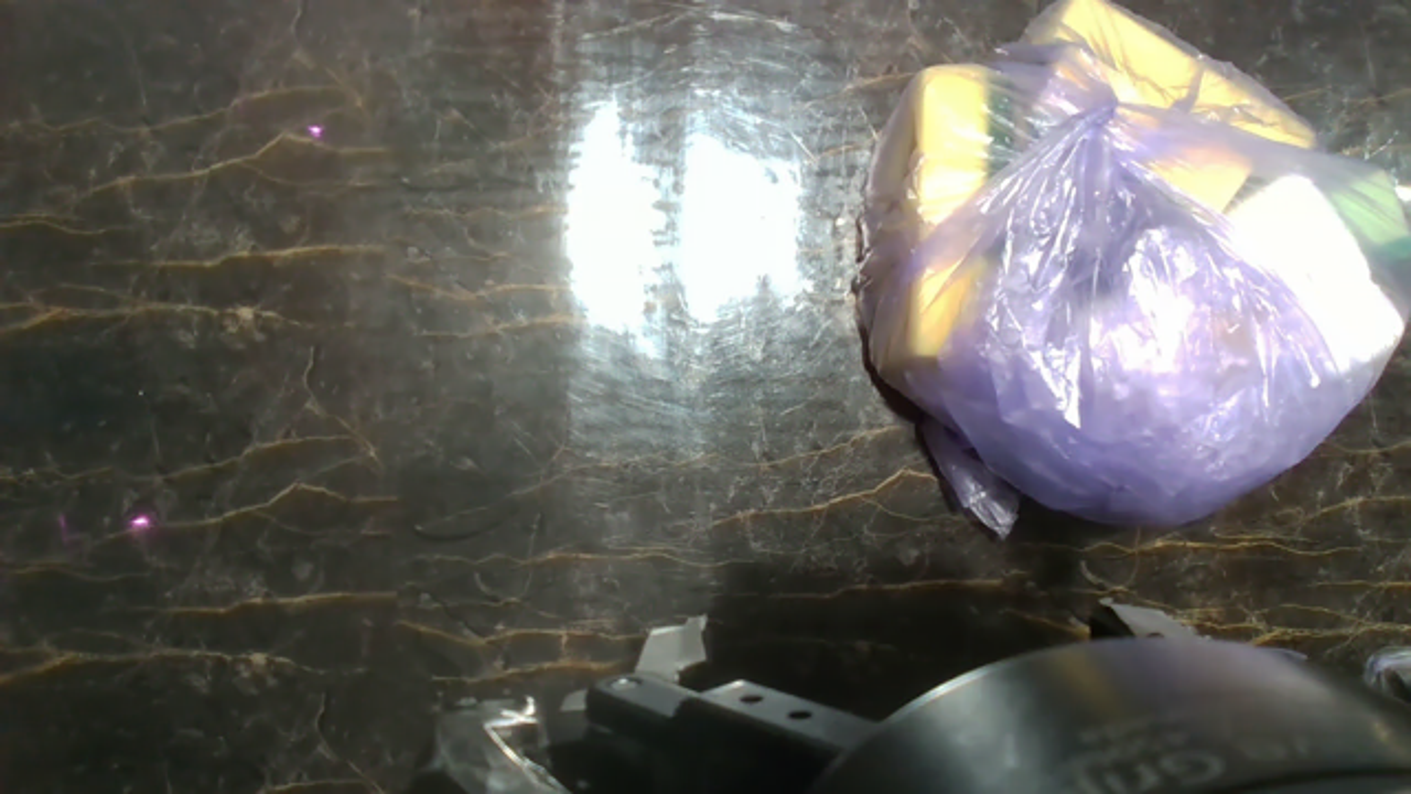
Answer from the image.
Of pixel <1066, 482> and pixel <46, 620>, pixel <46, 620> is lower.
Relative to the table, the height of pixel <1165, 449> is 11.9 centimeters.
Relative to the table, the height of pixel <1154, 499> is 10.8 centimeters.
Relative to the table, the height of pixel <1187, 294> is 12.4 centimeters.
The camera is 42.3 centimeters above the table.
